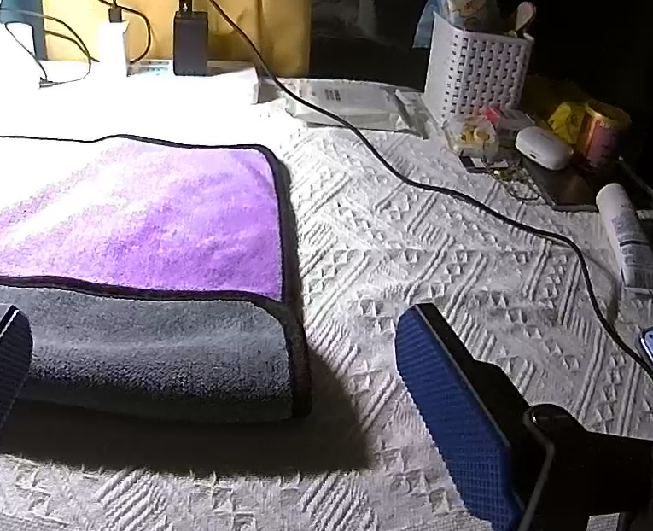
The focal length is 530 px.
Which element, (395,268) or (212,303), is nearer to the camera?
(212,303)

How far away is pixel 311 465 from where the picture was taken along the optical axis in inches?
9.99

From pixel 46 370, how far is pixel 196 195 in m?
0.21

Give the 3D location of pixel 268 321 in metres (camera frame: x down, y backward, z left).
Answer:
(0.032, -0.303, 0.033)

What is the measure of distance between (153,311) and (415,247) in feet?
0.66

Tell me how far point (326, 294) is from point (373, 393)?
0.271ft

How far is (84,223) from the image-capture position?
35.5 centimetres

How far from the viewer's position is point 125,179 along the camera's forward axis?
40.7 cm

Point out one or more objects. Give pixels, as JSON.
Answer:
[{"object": "black cable", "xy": [460, 195]}]

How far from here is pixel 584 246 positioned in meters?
0.43

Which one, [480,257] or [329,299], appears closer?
[329,299]

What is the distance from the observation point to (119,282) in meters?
0.32

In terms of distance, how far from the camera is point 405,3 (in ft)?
1.94

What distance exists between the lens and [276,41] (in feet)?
1.95

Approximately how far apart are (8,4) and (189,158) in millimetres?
347

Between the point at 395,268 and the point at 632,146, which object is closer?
the point at 395,268

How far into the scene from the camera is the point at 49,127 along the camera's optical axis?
0.45 metres

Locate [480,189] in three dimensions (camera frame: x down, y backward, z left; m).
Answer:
(-0.066, -0.481, -0.147)
